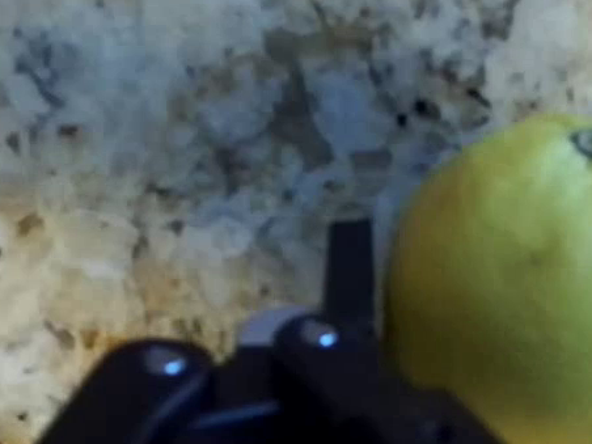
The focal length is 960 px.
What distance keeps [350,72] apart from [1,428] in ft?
0.325

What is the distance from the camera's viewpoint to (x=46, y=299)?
0.185 m

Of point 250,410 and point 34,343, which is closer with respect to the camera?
point 250,410

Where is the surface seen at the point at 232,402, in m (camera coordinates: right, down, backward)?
(-0.007, 0.022, -0.118)

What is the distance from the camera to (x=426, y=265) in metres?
0.133

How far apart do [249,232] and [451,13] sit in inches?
2.10

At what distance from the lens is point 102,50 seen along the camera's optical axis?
0.168 meters

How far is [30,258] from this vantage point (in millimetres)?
183

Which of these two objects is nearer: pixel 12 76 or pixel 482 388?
pixel 482 388

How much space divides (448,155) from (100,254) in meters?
0.067

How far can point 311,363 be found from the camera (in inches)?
4.55

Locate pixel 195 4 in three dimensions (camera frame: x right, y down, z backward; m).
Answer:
(-0.017, -0.037, -0.164)

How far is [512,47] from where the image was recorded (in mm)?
161

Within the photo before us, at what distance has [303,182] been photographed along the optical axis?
0.172 m

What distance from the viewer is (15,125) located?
6.86 inches

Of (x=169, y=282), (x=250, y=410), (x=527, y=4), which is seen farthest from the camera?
(x=169, y=282)

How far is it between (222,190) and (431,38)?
46mm

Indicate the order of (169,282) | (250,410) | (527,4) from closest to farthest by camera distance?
(250,410) → (527,4) → (169,282)

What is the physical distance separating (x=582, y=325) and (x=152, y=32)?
0.089 meters

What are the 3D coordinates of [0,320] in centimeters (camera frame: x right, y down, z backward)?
(-5.5, 1.8, -18.8)

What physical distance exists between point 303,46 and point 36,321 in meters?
0.074

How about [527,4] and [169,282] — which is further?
[169,282]

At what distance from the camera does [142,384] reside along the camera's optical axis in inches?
4.44
